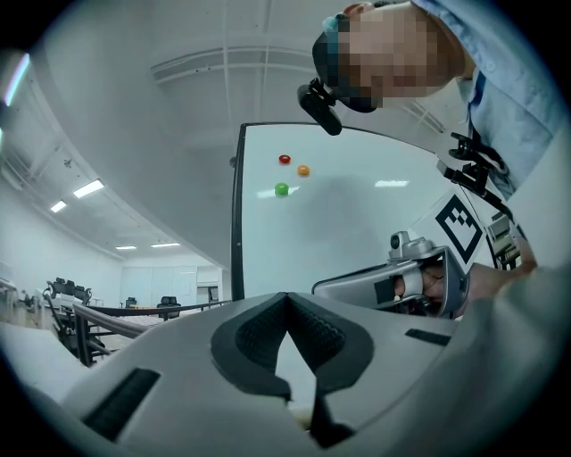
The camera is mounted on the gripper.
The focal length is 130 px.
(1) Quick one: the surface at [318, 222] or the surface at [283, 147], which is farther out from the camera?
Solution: The surface at [283, 147], I'd say.
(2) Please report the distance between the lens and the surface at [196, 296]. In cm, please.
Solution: I'd say 374.8 cm.
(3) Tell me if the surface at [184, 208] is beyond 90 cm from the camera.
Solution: yes
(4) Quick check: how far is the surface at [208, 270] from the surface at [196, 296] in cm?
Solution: Roughly 103.0 cm in a straight line.
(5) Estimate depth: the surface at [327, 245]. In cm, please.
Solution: Close to 22.5 cm.
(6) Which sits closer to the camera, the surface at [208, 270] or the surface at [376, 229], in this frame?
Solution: It looks like the surface at [376, 229] is nearer.
